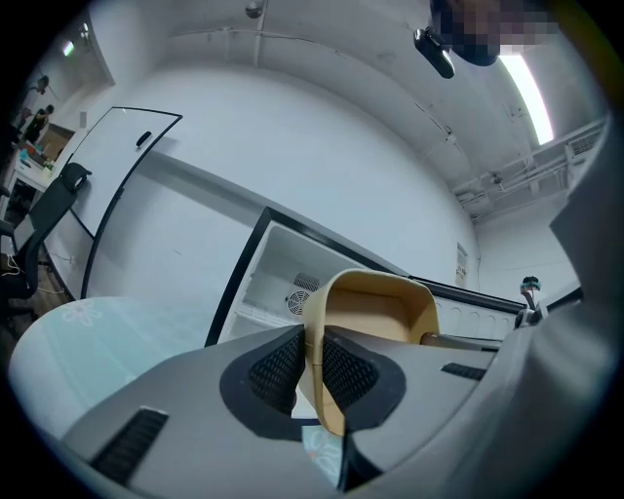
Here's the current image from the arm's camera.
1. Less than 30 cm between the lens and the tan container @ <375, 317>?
yes
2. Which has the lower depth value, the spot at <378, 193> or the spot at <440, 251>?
the spot at <378, 193>
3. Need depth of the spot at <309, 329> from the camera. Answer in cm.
10.0 cm
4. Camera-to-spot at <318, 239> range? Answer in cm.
31.0 cm
